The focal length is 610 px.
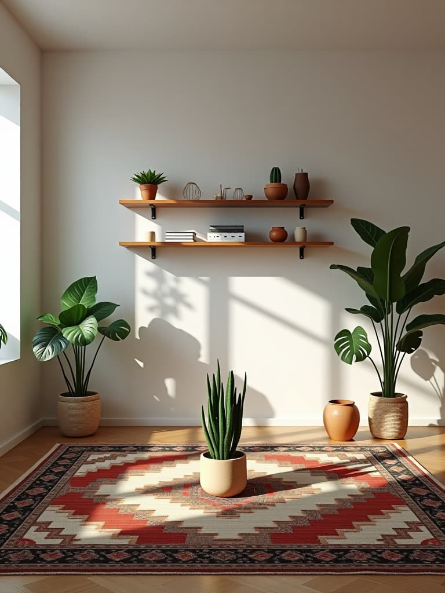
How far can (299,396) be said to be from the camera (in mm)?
5121

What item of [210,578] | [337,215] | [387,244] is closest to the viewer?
[210,578]

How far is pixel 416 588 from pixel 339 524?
0.62 meters

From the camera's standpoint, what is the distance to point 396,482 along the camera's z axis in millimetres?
3582

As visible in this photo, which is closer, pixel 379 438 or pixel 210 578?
pixel 210 578

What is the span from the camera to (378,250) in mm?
4383

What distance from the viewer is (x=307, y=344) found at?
16.8ft

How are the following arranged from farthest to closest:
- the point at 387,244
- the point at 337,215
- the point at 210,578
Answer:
the point at 337,215, the point at 387,244, the point at 210,578

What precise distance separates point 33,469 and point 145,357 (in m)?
1.54

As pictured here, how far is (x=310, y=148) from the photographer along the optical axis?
5.11m

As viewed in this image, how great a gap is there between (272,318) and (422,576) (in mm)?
2868

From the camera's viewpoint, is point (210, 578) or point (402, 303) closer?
point (210, 578)

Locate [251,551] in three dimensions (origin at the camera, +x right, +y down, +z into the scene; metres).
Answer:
(0.13, 1.09, 2.64)

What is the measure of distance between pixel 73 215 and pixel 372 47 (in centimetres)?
282

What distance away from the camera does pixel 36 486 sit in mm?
3477

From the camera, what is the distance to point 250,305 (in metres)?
5.12

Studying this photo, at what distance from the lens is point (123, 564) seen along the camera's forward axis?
2.50 metres

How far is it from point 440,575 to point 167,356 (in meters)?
3.06

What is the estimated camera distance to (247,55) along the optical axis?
510cm

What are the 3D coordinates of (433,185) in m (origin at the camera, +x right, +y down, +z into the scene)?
(1.76, -0.93, 5.11)

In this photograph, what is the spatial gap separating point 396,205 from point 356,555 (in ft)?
10.7

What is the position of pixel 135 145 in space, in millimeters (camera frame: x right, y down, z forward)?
(-724, -1254, 5105)

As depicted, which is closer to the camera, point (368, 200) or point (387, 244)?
point (387, 244)
